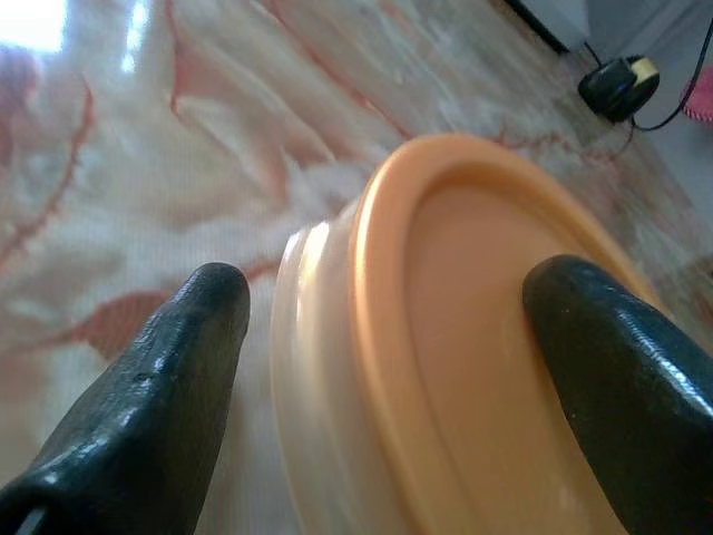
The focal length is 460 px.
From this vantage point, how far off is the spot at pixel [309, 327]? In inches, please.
Somewhere near 3.1 inches.
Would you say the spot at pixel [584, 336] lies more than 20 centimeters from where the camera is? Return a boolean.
False
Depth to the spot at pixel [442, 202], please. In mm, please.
Its depth is about 106 millimeters.
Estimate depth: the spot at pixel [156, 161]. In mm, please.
126 millimeters.
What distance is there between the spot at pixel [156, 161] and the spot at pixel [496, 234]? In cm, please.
Estimated: 9.4 centimeters.
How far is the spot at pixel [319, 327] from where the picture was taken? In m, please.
0.078 meters, roughly.
